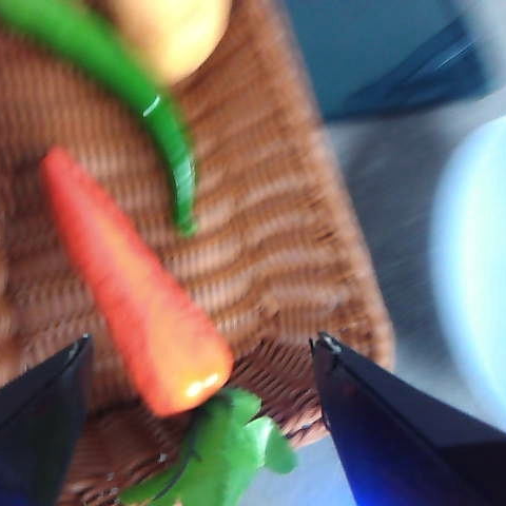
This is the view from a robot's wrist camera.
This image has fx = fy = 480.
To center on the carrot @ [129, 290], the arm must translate left.
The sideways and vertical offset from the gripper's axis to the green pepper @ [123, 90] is 42 mm to the left and 64 mm up.
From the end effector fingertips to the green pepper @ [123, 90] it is 164 mm.
